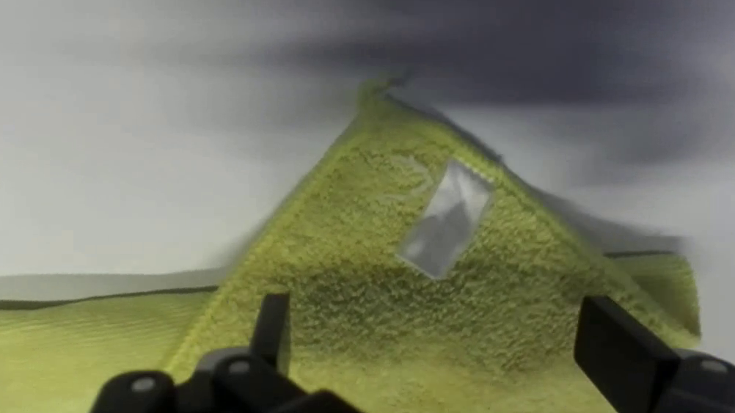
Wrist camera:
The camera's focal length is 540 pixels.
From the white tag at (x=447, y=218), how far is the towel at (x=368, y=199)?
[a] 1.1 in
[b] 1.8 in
a
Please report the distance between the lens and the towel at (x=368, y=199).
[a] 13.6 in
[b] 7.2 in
b
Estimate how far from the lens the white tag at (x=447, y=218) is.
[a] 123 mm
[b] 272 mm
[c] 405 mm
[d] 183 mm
d
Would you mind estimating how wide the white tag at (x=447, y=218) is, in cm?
1.9 cm
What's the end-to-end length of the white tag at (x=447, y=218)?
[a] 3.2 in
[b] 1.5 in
b
